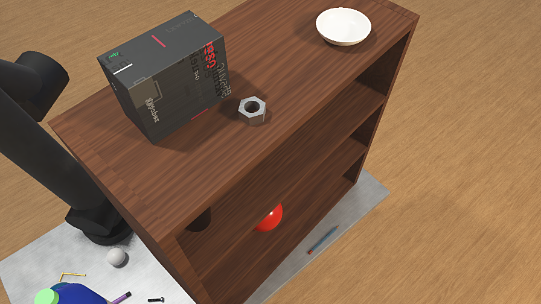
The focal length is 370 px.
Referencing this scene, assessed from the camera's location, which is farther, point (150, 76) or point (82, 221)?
point (82, 221)

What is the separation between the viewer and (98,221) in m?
0.85

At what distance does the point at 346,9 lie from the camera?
1.900 ft

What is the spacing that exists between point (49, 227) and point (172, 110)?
1837mm

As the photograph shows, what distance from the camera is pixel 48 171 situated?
0.73 meters

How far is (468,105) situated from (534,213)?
0.76 m

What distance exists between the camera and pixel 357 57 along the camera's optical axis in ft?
1.80

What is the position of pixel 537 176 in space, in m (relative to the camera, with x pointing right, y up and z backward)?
(1.486, -0.136, -2.068)

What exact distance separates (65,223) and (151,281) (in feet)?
0.98

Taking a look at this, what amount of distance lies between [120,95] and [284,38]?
0.27 m

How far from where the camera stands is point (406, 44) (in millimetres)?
641

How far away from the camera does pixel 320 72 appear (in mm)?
531

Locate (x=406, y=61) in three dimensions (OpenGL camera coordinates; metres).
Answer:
(0.947, 0.631, -2.592)

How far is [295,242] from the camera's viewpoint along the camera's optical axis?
0.94 meters

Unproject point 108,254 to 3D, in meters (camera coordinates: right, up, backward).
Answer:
(-0.394, -0.251, -0.903)

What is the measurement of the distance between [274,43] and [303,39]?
4.6 cm

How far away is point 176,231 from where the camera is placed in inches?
15.98

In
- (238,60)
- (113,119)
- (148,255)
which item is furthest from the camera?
(148,255)

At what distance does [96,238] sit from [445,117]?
209.7 cm

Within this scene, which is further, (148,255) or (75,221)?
(148,255)

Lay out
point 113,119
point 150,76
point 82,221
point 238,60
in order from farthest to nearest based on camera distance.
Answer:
1. point 82,221
2. point 238,60
3. point 113,119
4. point 150,76

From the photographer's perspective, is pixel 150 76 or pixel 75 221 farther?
pixel 75 221

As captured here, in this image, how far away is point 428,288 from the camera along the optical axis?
1.73 metres
